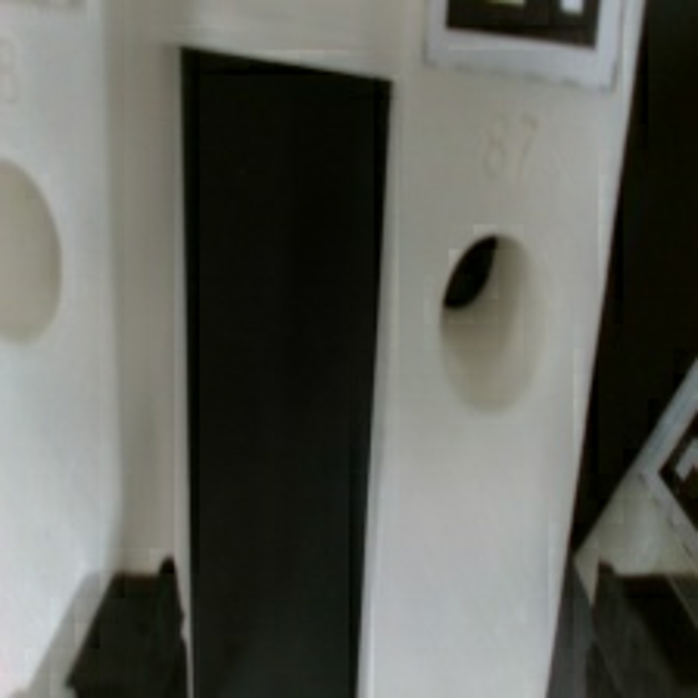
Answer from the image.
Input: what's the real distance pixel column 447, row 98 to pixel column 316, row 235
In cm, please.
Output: 3.9
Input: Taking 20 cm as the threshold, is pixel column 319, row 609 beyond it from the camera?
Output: no
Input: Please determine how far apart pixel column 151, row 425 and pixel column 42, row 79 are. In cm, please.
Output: 3.3
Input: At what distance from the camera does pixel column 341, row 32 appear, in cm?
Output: 6.8
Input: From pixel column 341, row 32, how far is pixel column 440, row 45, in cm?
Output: 1.4
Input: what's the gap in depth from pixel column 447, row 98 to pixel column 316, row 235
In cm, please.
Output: 3.3
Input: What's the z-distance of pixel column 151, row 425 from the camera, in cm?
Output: 8.2
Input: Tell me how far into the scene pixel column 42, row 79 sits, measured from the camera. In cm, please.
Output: 6.7
